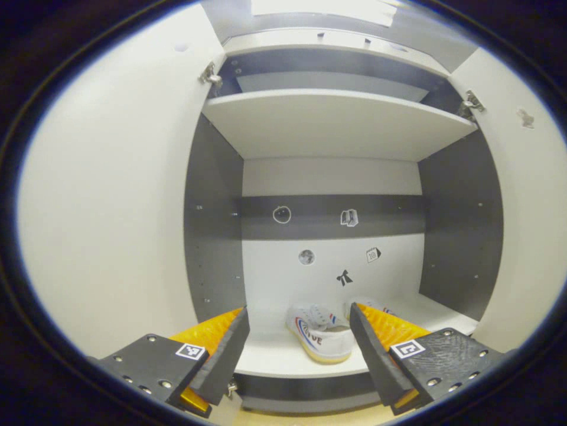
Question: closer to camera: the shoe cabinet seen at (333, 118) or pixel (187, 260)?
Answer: Pixel (187, 260) is closer to the camera.

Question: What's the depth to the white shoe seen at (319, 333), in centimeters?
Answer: Estimated at 23.7 centimeters.

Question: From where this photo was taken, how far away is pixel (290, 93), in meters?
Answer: Its depth is about 0.220 meters.

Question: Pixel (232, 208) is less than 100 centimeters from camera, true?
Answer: yes

